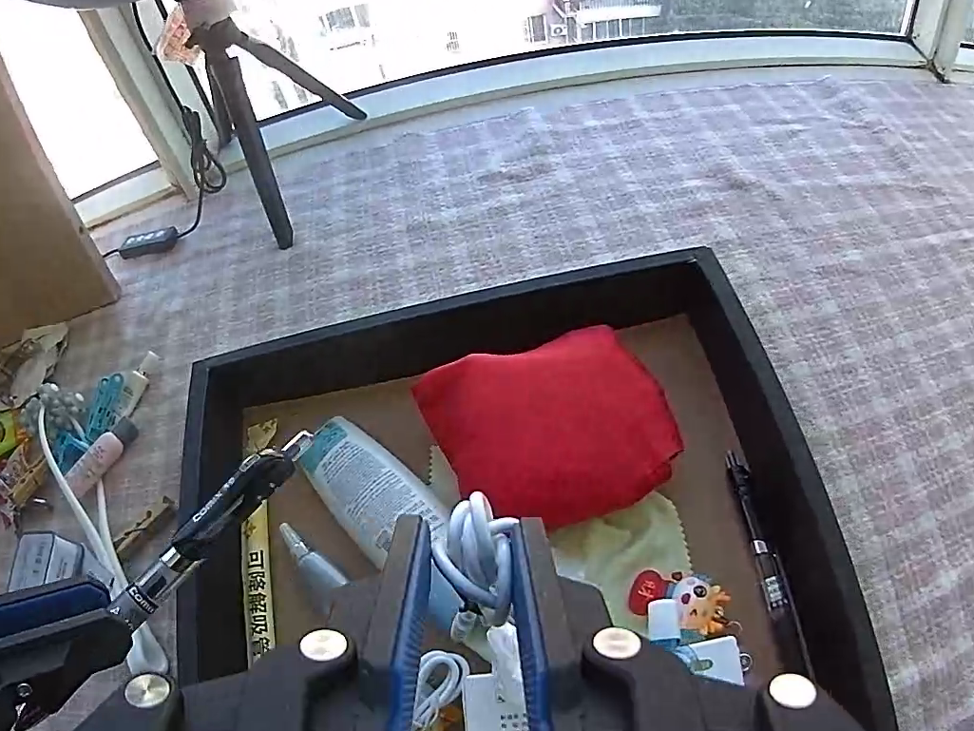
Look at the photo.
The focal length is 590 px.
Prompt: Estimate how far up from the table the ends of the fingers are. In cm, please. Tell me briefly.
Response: To bring its tips level with the table, the hand must descend 16.4 cm.

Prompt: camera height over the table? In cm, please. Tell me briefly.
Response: The lens's height over the table is 29.1 cm.

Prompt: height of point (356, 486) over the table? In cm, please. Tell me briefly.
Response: Measured up from the table, point (356, 486) is at 2.8 cm.

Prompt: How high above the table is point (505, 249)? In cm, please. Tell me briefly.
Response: Point (505, 249) is 0.0 cm above the table.

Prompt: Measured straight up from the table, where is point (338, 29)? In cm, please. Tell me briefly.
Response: Point (338, 29) is 9.3 cm above the table.

